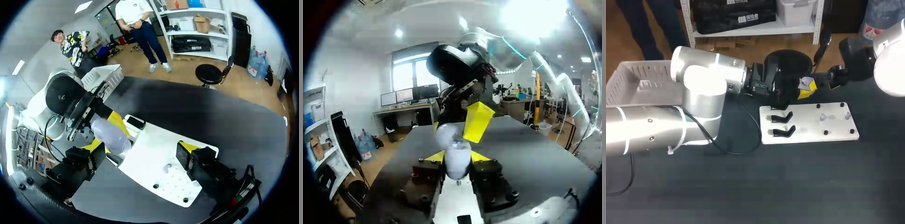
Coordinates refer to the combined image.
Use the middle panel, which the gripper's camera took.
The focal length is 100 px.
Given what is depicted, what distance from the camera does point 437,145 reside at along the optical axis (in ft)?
1.270

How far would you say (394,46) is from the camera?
1921 mm

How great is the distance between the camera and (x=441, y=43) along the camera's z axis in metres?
2.418

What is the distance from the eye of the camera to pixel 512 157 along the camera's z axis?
255 mm

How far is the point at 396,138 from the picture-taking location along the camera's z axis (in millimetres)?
1938

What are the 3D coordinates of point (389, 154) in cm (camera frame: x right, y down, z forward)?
(-124.7, 74.9, 141.4)

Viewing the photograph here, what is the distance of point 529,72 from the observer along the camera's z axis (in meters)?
2.389

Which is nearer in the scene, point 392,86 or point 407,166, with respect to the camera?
point 407,166

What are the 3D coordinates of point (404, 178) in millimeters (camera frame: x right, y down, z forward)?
(-151, 183, 208)

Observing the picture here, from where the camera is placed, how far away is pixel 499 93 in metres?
1.745

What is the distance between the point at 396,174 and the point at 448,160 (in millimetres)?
258

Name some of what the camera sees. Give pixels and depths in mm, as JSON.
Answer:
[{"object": "white earbud case", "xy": [457, 156], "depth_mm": 85}]

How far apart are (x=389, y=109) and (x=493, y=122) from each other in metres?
2.349

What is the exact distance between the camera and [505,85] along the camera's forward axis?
8.334 ft

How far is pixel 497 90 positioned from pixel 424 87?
1749 mm

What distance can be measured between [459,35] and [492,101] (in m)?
2.986

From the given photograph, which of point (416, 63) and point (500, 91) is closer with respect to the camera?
point (500, 91)

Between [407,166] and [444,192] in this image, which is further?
[407,166]
